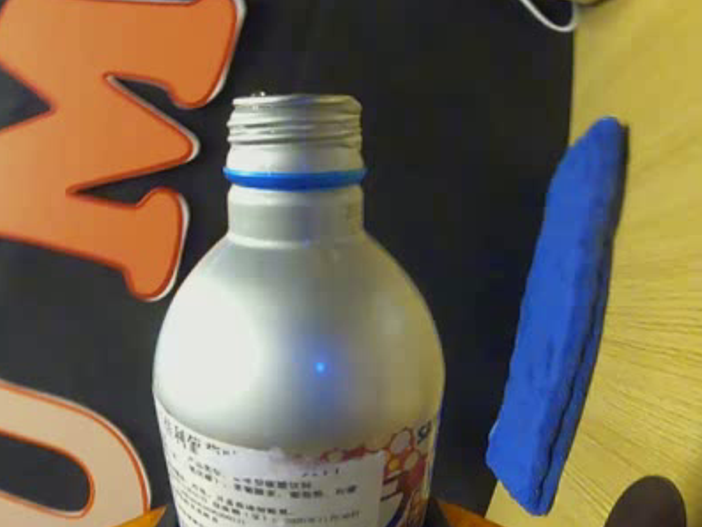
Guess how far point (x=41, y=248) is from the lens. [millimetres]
Maybe 501 mm.
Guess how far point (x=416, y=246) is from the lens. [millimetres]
Maybe 522 mm.
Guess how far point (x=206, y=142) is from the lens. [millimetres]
Maybe 515 mm.
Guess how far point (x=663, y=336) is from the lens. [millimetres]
Maybe 290 mm.
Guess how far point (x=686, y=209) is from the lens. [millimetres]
Maybe 298 mm.
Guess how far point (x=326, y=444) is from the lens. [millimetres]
Maybe 91 mm.
